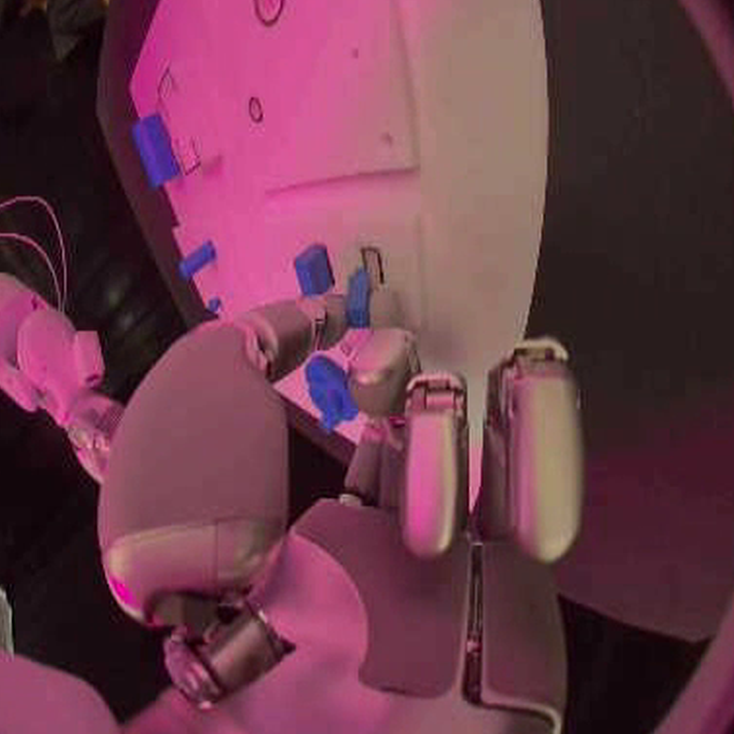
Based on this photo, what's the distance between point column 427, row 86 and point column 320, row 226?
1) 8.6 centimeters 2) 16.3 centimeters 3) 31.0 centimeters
1
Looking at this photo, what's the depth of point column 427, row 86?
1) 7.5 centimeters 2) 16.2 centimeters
1
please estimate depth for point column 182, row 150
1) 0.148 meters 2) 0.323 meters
1
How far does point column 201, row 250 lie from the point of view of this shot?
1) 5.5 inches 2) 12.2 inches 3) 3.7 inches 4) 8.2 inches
4
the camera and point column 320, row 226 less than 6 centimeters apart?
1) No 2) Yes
1
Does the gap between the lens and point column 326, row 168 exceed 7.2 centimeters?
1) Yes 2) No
1
